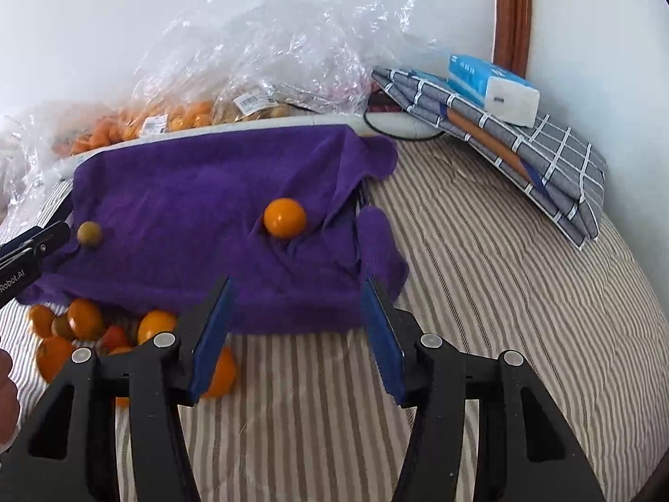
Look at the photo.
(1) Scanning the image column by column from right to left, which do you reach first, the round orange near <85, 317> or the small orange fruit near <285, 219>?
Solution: the small orange fruit
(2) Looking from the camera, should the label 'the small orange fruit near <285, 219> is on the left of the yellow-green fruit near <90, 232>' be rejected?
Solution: yes
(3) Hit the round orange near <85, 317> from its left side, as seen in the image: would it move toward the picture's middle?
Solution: yes
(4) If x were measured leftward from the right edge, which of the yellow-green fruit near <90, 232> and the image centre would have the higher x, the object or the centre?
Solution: the object
